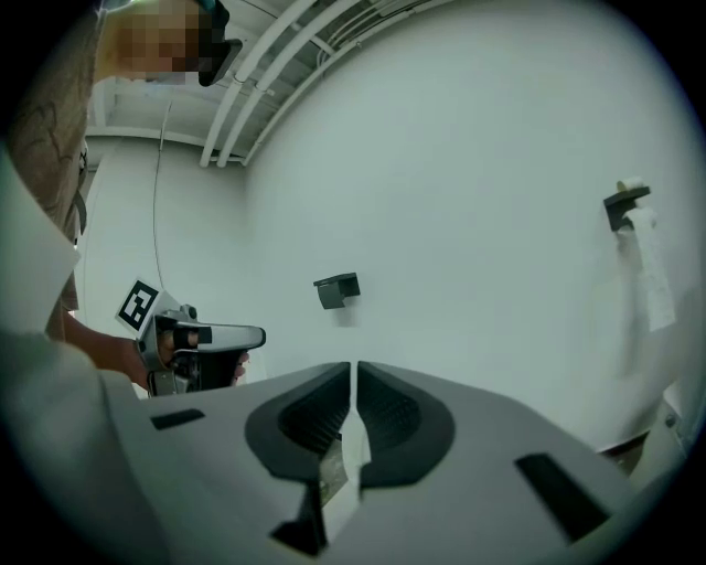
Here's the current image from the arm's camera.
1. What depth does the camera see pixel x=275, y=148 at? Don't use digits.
one hundred five centimetres
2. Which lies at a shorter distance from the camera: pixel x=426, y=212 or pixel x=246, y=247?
pixel x=426, y=212
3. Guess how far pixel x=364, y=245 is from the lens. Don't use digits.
sixty-seven centimetres
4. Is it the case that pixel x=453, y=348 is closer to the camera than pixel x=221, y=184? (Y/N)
Y
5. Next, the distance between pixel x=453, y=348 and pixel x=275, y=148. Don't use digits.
one hundred seventy-one centimetres
